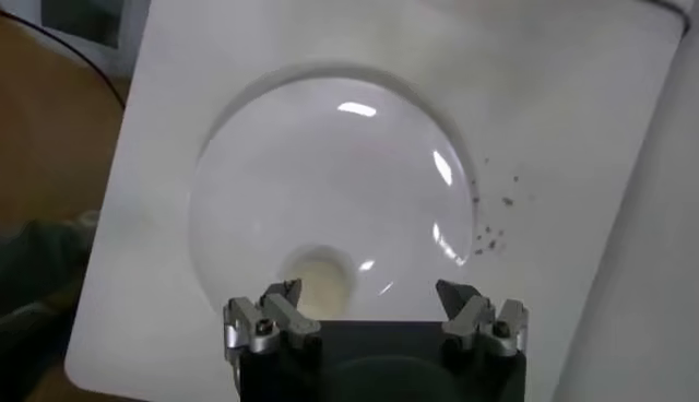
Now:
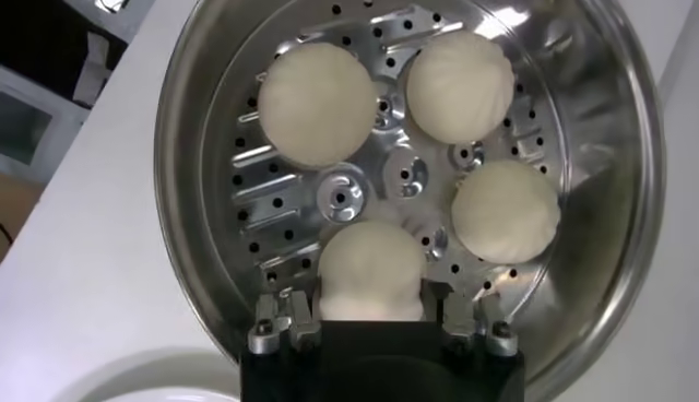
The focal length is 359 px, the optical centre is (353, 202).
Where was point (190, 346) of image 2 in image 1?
[324, 63]
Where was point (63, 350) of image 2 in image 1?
[219, 72]
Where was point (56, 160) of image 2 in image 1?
[137, 41]
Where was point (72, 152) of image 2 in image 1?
out of view
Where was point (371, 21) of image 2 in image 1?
out of view
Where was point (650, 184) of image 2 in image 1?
out of view
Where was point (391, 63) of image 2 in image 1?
out of view
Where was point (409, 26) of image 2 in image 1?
out of view
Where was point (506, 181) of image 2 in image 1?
out of view
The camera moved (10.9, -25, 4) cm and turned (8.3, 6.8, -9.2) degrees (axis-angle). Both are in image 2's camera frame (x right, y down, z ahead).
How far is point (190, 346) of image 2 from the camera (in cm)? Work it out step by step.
In image 1: (324, 63)
Lens distortion: small
Corrected for the turn = (324, 63) rotated by (-8.3, -6.8, 9.2) degrees = (301, 112)
Shift in y = 112 − 346 = -234 px
Pixels from centre = 112 − 202 = -90 px
Depth = (focal length × move down − pixels from centre × move ahead) ÷ shift = (359 × (-25) − (-90) × 4) ÷ (-234) = (-8975 − (-360)) ÷ (-234) = -8615 ÷ (-234) = 36.8 cm
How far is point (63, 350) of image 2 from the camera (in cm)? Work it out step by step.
In image 1: (219, 72)
Lens distortion: small
Corrected for the turn = (219, 72) rotated by (-8.3, -6.8, 9.2) degrees = (195, 100)
Shift in y = 100 − 350 = -250 px
Pixels from centre = 100 − 202 = -102 px
Depth = (focal length × move down − pixels from centre × move ahead) ÷ shift = (359 × (-25) − (-102) × 4) ÷ (-250) = (-8975 − (-408)) ÷ (-250) = -8567 ÷ (-250) = 34.3 cm
